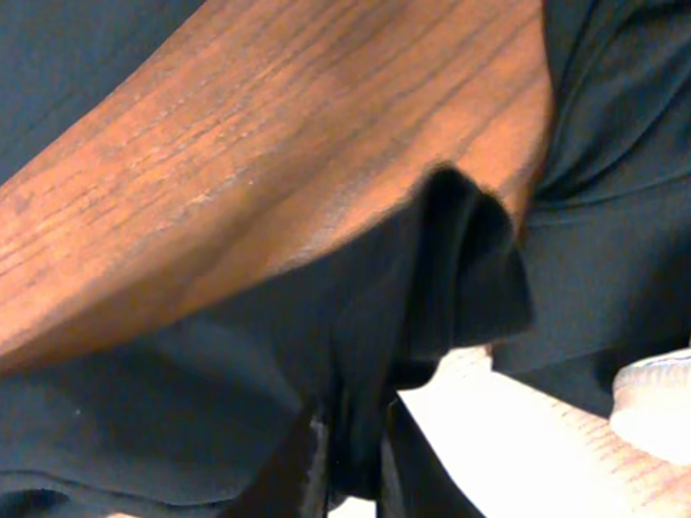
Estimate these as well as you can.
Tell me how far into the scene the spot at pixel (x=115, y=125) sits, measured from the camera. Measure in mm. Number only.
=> 203
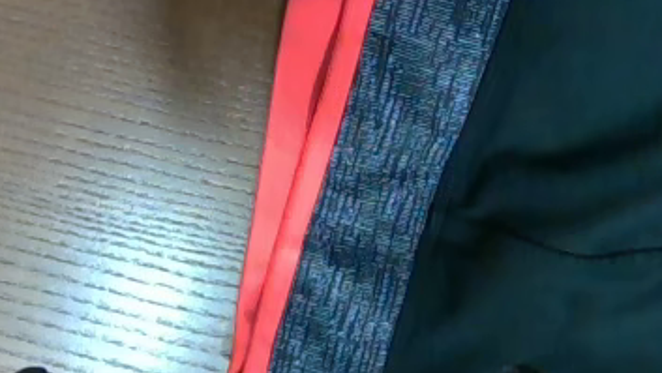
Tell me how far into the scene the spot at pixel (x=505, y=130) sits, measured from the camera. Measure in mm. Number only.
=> 208
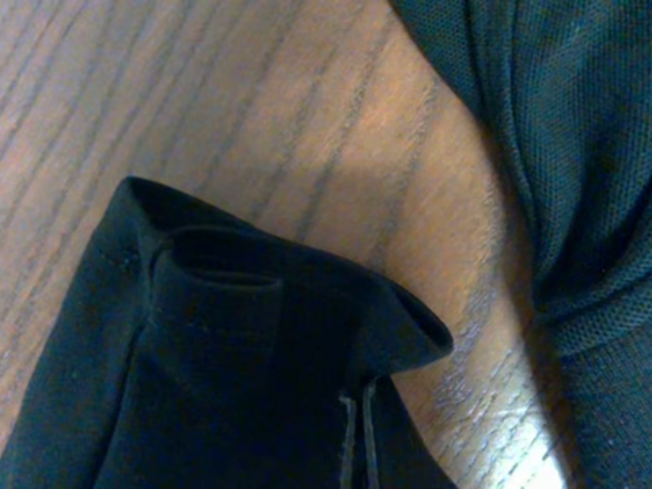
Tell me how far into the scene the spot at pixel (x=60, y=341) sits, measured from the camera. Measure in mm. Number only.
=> 106
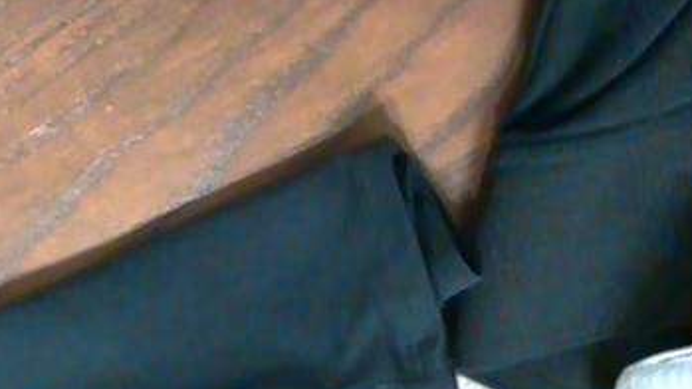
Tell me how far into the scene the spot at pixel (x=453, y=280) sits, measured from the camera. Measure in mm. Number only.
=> 194
